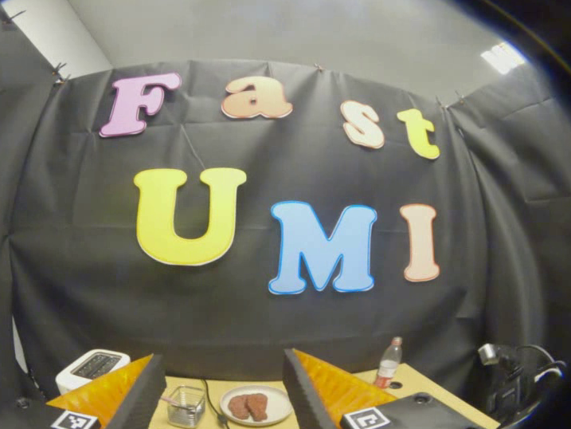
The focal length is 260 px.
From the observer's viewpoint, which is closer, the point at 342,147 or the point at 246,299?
the point at 246,299

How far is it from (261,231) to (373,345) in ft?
2.129

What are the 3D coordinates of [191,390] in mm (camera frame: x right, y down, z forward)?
(-220, 534, 494)

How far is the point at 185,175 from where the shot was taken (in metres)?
0.808

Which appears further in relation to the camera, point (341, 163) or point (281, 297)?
point (341, 163)

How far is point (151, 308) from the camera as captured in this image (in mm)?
663

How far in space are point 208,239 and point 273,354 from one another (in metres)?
0.486

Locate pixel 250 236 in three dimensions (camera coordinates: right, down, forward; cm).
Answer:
(-11.0, 7.9, 79.8)

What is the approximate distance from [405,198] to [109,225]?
1.127 metres

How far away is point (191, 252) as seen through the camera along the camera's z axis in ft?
2.415

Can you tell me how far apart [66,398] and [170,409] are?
575 millimetres

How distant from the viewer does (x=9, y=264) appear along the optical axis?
1.621 ft

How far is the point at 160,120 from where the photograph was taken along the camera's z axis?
2.771ft

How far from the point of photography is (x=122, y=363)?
17.19 inches

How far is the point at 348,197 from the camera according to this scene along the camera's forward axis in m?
0.924

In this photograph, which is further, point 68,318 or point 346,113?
point 346,113

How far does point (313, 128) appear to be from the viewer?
969 millimetres

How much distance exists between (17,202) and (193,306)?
844mm

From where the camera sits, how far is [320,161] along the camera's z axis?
936 mm

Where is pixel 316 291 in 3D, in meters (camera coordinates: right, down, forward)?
(0.111, 0.280, 0.803)

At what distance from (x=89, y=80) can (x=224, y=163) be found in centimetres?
88.0
